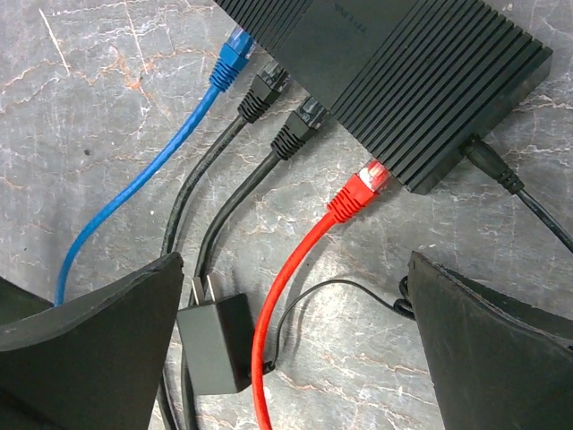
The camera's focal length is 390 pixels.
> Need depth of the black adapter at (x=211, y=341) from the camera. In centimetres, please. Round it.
21 centimetres
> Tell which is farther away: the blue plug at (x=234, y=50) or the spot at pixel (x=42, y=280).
the spot at pixel (x=42, y=280)
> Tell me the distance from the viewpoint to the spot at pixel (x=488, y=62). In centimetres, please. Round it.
13 centimetres
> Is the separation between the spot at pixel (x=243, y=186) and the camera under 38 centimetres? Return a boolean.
true
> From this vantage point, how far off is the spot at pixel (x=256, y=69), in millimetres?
214 millimetres
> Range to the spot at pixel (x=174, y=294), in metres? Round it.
0.14 metres
